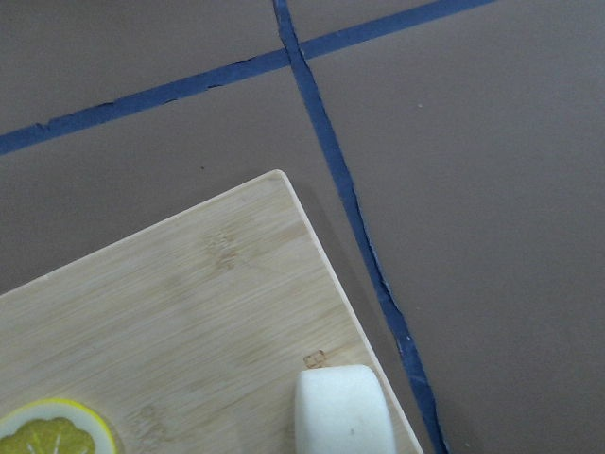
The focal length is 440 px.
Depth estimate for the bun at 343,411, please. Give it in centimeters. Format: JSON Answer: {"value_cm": 17.4}
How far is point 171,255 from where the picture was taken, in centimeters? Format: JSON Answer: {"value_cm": 20.6}
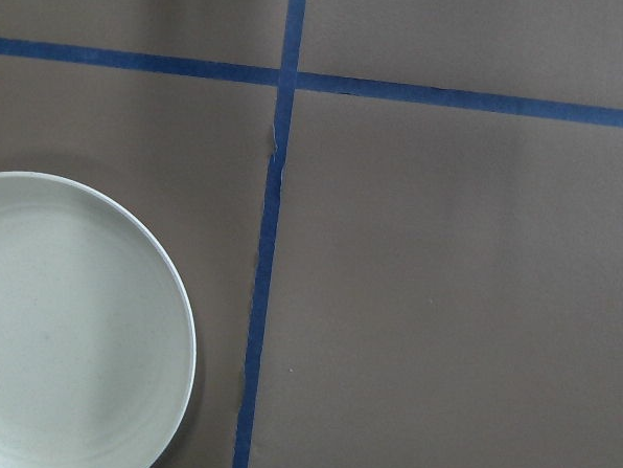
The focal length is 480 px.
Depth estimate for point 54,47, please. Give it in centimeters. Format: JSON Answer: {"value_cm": 29.0}
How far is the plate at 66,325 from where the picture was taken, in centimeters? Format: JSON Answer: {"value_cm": 30.5}
